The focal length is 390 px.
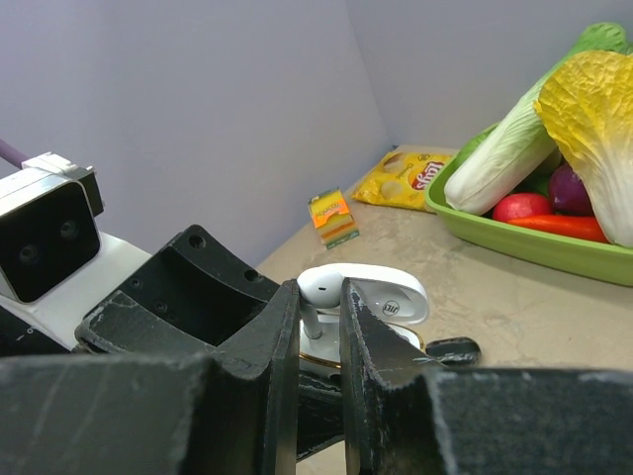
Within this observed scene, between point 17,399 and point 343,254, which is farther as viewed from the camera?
point 343,254

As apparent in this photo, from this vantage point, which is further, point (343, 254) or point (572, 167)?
point (343, 254)

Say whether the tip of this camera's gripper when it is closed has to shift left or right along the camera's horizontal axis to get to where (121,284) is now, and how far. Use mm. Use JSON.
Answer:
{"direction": "left", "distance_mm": 86}

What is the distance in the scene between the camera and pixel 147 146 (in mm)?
657

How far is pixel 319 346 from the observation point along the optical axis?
163mm

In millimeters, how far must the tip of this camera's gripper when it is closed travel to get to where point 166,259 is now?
81

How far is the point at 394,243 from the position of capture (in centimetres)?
67.7

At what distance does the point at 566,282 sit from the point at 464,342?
6.23 inches

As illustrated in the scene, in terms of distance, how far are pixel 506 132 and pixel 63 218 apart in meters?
0.520

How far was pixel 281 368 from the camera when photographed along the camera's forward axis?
7.1 centimetres

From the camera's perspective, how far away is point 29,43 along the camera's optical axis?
536 mm

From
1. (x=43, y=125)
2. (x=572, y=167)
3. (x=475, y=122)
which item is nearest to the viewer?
(x=572, y=167)

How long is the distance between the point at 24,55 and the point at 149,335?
600 mm

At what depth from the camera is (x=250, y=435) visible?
53mm

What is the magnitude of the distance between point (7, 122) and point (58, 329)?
55.3 cm

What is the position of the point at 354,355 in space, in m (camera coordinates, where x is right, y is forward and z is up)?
(0.006, 0.078, -0.023)

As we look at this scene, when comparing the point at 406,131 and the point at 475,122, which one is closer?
the point at 475,122

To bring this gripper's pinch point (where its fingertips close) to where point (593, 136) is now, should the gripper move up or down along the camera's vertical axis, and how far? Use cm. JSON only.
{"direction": "up", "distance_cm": 12.4}

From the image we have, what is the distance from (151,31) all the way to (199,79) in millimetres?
99

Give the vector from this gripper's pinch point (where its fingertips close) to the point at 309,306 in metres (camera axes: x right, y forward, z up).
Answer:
(-0.005, 0.002, -0.006)

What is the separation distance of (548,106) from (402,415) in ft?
1.500

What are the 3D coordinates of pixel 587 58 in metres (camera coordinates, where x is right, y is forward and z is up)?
(0.251, 0.368, 0.177)

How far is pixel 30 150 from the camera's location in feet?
1.856

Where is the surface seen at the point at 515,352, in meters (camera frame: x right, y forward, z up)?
(0.219, 0.441, -0.125)

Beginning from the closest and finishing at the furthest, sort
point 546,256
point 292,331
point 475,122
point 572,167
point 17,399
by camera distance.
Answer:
point 17,399 < point 292,331 < point 572,167 < point 546,256 < point 475,122

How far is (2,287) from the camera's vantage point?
147mm

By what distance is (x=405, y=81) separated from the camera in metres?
0.826
